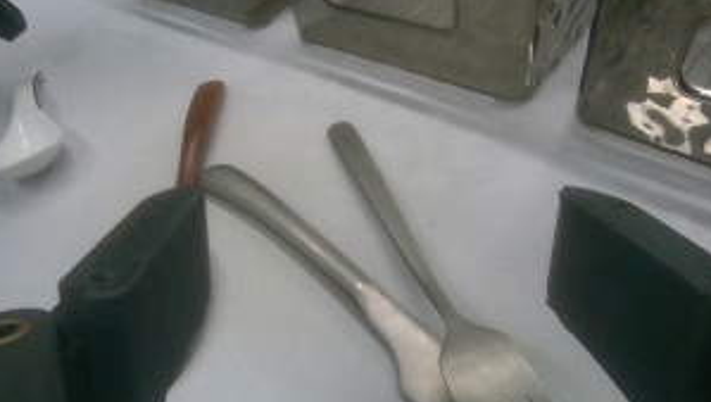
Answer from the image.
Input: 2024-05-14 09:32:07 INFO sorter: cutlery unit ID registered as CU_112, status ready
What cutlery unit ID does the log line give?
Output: CU_112
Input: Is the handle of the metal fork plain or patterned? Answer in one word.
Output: Plain
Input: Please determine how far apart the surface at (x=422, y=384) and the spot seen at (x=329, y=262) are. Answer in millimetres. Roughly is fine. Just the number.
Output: 57
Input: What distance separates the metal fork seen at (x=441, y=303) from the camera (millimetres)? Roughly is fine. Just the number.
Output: 185
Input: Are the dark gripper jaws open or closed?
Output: The gripper jaws are open.
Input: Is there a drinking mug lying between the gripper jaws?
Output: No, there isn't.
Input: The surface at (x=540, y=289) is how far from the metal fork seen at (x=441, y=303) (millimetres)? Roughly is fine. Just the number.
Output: 35
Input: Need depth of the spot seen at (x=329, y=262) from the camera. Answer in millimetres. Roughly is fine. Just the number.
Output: 201
